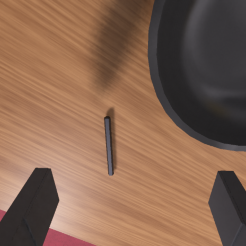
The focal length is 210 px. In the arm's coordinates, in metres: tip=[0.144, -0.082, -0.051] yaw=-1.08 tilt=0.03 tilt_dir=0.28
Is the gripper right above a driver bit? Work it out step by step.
Driver bit: pixel (108, 144)
Going straight down, the gripper lands at: (134, 151)
Error right in the picture ≈ -0.015 m
Error up in the picture ≈ 0.007 m
Picture right, in the arm's axes = (cos(yaw), sin(yaw)) = (cos(-1.08), sin(-1.08)) = (0.471, -0.882)
Picture up, in the arm's axes = (-sin(yaw), cos(yaw)) = (0.882, 0.471)
Move = error right × picture right + error up × picture up = -0.015 × (0.471, -0.882) + 0.007 × (0.882, 0.471) = (-0.001, 0.017) m
Goal = tip + move = (0.144, -0.082) + (-0.001, 0.017) = (0.143, -0.065) m
Distance to move = √((-0.001)² + 0.017²) = 0.017 m
Lined up (within 0.02 m)? 0.017 < 0.02, so yes
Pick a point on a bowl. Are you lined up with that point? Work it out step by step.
Bowl: pixel (230, 70)
Going straight down, the gripper lands at: (134, 151)
Error right in the picture ≈ 0.043 m
Error up in the picture ≈ 0.048 m
Picture right, in the arm's axes = (cos(yaw), sin(yaw)) = (cos(-1.08), sin(-1.08)) = (0.471, -0.882)
Picture up, in the arm's axes = (-sin(yaw), cos(yaw)) = (0.882, 0.471)
Move = error right × picture right + error up × picture up = 0.043 × (0.471, -0.882) + 0.048 × (0.882, 0.471) = (0.063, -0.015) m
Goal = tip + move = (0.144, -0.082) + (0.063, -0.015) = (0.207, -0.097) m
Distance to move = √(0.063² + (-0.015)²) = 0.065 m
Lined up (within 0.02 m)? 0.065 ≥ 0.02, so no
